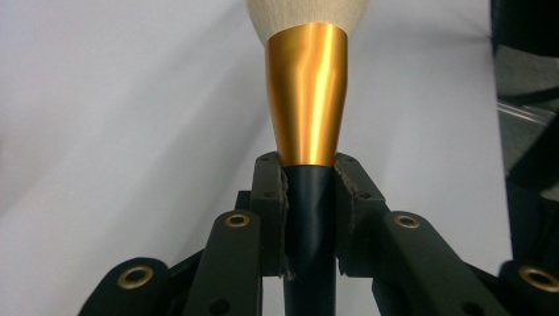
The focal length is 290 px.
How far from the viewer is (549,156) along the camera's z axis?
0.390m

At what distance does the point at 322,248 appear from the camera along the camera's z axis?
76 mm

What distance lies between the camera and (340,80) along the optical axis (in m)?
0.079

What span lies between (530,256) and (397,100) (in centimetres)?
19.7

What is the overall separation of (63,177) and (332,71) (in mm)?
179

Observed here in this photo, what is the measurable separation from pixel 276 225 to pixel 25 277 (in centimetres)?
15.3

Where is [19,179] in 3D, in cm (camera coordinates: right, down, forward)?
(-15.7, 1.3, 17.1)

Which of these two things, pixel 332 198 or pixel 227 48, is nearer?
pixel 332 198

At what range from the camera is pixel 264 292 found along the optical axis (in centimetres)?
14.4

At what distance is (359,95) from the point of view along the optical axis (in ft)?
0.769

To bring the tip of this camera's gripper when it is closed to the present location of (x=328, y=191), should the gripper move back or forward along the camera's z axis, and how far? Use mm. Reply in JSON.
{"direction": "back", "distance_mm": 36}

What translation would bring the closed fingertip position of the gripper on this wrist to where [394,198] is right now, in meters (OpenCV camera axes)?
(0.065, 0.020, 0.072)

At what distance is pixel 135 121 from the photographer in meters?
0.202

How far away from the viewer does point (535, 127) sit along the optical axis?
1175 millimetres

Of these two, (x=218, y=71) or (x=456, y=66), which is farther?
(x=456, y=66)

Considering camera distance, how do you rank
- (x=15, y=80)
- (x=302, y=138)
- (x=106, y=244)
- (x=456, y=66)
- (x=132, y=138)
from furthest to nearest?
(x=456, y=66) → (x=15, y=80) → (x=132, y=138) → (x=106, y=244) → (x=302, y=138)

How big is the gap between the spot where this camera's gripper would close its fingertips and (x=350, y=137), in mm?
107

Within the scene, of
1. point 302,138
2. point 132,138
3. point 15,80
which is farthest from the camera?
point 15,80

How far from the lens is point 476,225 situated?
0.583 feet

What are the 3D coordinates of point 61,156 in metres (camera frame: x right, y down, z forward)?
(-0.140, -0.001, 0.182)

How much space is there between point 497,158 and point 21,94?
13.97 inches

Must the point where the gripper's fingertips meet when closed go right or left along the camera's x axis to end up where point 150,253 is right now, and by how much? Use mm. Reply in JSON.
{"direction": "left", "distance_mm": 79}

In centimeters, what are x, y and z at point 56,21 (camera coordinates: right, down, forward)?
(-20.3, -12.5, 25.9)

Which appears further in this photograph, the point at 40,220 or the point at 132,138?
the point at 132,138

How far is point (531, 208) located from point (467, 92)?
0.496 ft

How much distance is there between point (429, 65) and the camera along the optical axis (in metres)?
0.266

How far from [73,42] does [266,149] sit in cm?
20.0
